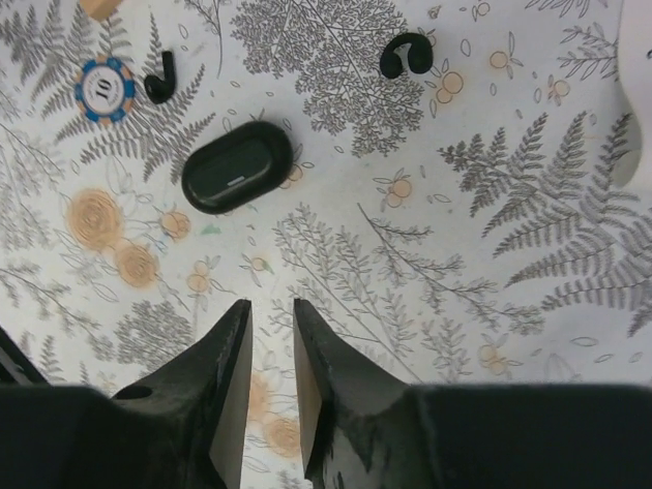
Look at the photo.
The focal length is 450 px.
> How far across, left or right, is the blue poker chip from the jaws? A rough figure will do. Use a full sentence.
In the left-right direction, the blue poker chip is displaced from the claw by 10 cm to the left.
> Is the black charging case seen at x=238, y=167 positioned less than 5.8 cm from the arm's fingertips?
no
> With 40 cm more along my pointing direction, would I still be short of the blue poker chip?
no
